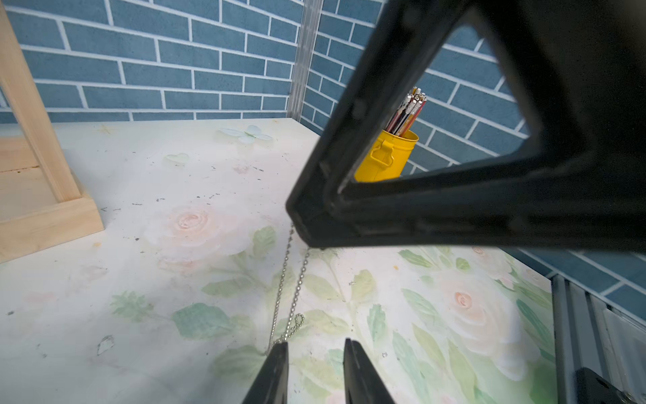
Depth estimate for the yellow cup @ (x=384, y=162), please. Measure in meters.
Roughly 0.410 m
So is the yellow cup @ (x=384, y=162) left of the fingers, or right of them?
Right
